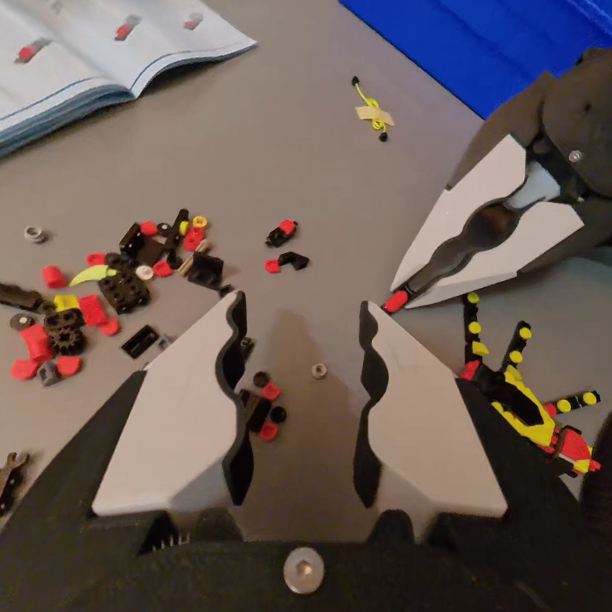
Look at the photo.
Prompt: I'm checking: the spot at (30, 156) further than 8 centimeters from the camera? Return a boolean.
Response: true

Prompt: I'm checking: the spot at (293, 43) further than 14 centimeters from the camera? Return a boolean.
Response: true

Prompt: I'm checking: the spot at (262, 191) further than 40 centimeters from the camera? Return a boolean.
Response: false

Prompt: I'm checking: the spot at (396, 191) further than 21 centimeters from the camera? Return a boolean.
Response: true

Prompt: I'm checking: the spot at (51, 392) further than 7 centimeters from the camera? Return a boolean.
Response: true

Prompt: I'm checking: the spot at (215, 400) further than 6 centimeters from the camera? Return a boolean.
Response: true

